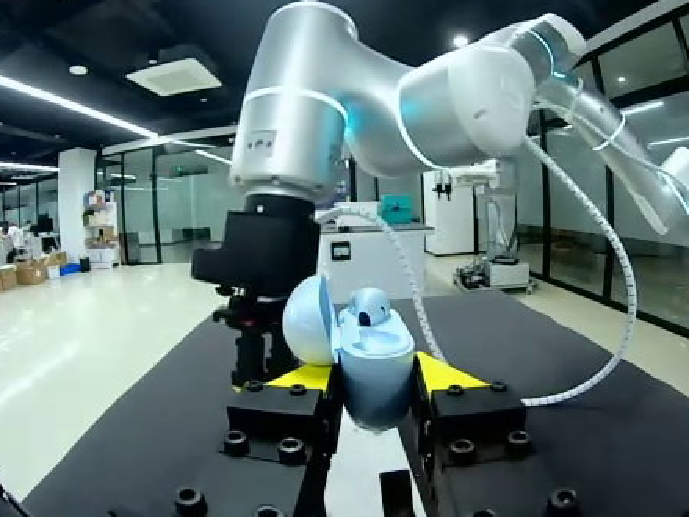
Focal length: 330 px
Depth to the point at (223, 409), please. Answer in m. Around 0.34 m.
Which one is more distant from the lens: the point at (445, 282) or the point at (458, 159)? The point at (445, 282).
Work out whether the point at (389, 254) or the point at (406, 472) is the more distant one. The point at (389, 254).
